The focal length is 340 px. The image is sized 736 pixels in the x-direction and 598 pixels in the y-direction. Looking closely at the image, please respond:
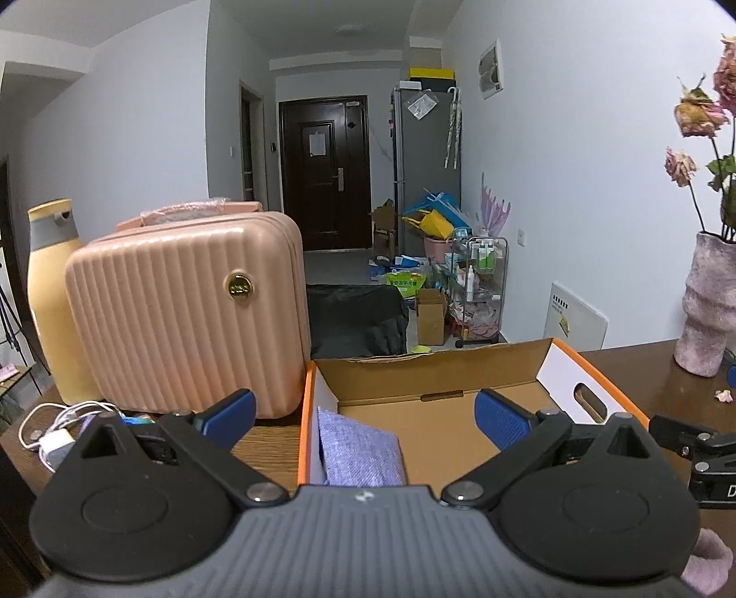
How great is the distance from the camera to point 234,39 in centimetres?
226.6

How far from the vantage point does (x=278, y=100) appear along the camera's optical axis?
12.481 feet

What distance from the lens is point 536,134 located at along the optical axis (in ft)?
4.355

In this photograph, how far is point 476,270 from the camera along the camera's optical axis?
183.2cm

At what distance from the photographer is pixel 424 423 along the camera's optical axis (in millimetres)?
383

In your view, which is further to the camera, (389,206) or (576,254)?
(389,206)

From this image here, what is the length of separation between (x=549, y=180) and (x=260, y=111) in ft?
10.830

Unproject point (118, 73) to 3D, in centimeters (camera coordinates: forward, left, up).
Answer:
(177.2, 205.0, 193.8)

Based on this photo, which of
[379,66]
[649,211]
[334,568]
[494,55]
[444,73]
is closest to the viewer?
[334,568]

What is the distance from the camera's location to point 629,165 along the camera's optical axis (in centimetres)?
76.1

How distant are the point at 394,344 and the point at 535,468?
1.065 m

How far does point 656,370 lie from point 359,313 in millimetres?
914

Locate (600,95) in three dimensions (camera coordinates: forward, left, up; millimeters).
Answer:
(802, -799, 722)

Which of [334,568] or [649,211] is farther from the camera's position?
[649,211]

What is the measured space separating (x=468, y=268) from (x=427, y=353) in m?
1.602

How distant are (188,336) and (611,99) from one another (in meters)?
1.289

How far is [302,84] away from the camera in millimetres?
3730

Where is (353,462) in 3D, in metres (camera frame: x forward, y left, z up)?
(0.265, 0.010, -0.129)

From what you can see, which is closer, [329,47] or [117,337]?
[117,337]

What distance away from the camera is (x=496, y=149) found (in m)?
1.841

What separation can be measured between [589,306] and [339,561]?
1.314 metres

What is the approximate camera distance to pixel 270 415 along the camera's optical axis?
1.211 ft

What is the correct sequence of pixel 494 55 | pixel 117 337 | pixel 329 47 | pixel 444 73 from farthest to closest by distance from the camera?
pixel 329 47 → pixel 444 73 → pixel 494 55 → pixel 117 337
